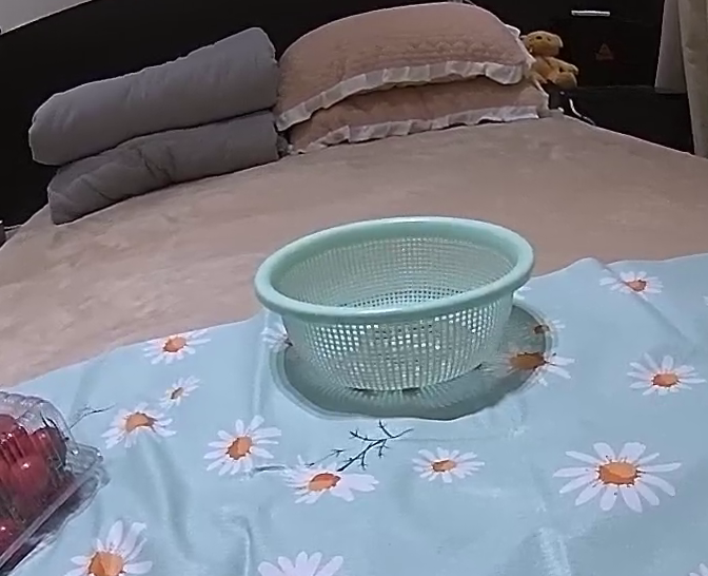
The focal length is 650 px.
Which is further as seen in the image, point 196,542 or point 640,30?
point 640,30

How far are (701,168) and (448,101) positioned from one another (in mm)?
768

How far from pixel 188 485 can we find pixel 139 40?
5.810ft

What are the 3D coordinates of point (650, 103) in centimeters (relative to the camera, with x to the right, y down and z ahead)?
(89.5, -62.4, 186.3)

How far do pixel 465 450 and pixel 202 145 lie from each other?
1316 mm

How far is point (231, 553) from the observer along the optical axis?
320mm

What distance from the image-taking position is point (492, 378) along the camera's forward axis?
1.473ft

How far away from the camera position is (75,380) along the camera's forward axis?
57.6 cm

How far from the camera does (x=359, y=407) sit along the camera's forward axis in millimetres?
439

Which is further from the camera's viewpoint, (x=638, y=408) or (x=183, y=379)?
(x=183, y=379)

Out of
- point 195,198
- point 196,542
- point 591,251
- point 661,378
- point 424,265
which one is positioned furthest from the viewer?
point 195,198

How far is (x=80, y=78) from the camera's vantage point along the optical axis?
5.944ft

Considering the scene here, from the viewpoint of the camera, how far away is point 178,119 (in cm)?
151.6

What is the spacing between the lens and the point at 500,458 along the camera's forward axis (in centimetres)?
36.3

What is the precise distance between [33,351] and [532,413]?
0.57 metres

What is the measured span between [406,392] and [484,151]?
2.901 ft

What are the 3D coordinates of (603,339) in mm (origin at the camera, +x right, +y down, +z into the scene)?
(190, 36, 474)

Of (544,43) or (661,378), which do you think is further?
(544,43)

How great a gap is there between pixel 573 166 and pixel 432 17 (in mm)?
830

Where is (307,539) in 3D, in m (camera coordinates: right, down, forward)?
(-0.027, 0.129, 0.322)

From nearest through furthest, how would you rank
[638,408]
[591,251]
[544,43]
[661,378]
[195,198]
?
[638,408], [661,378], [591,251], [195,198], [544,43]

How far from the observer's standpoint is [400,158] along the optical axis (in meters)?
1.28

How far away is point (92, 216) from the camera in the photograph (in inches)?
57.42
